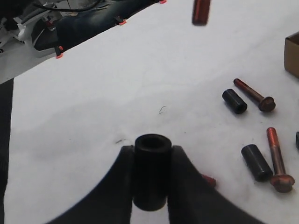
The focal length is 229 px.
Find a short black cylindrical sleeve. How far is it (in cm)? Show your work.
Location: (151, 181)
Edge pixels: (147, 211), (154, 134)
Size in the image = √((154 − 147)² + (211 − 134)²) = 77 px
Actual size ≈ 3.5 cm
Distance = focal length × actual size ÷ size in the image = 229 × 3.5 ÷ 77 = 10.4 cm
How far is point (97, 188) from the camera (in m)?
0.078
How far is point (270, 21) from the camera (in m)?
0.427
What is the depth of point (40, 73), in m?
0.569
